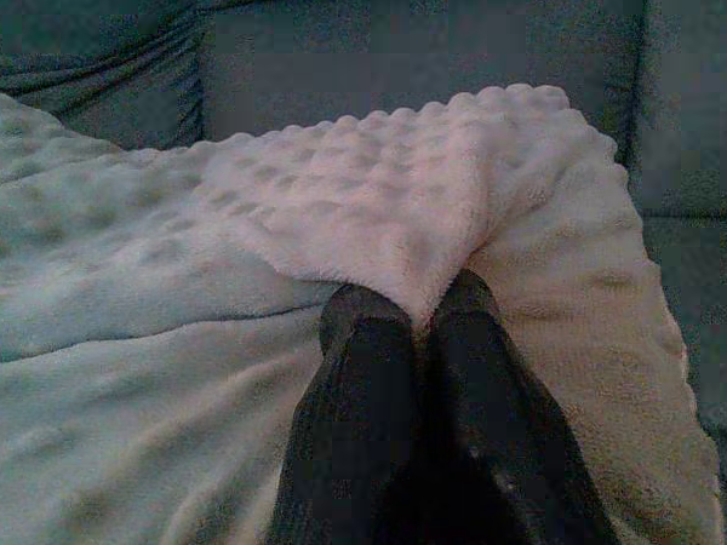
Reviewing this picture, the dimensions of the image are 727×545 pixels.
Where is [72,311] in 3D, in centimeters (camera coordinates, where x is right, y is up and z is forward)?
(-6.2, -0.8, 10.5)

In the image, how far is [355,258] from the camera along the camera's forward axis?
0.093 meters

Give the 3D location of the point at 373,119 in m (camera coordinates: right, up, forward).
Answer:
(0.004, 0.059, 0.186)

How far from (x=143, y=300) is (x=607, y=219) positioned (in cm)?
11.5

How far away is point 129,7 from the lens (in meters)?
0.570

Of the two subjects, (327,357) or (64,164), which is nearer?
(327,357)

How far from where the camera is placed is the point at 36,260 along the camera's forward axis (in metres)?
0.133

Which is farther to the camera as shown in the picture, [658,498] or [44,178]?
[44,178]

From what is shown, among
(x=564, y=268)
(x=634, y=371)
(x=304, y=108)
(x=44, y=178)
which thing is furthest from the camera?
(x=304, y=108)

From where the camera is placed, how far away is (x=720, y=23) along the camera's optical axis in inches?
17.74

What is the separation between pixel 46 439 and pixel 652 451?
10.7 cm

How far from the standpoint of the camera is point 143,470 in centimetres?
8.5

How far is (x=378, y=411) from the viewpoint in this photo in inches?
2.38

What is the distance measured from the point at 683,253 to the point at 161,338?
20.16 inches

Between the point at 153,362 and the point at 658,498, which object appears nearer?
the point at 658,498

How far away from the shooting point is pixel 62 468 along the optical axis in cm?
8.7

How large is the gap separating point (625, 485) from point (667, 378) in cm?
2.9

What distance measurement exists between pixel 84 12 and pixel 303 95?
270 mm

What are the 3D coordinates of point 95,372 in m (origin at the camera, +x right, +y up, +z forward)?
(-0.053, -0.020, 0.097)

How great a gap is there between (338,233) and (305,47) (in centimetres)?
51.2

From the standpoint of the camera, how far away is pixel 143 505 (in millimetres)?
82

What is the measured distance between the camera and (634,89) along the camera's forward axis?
49.5cm

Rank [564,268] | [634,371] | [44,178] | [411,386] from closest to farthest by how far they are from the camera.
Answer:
1. [411,386]
2. [634,371]
3. [564,268]
4. [44,178]
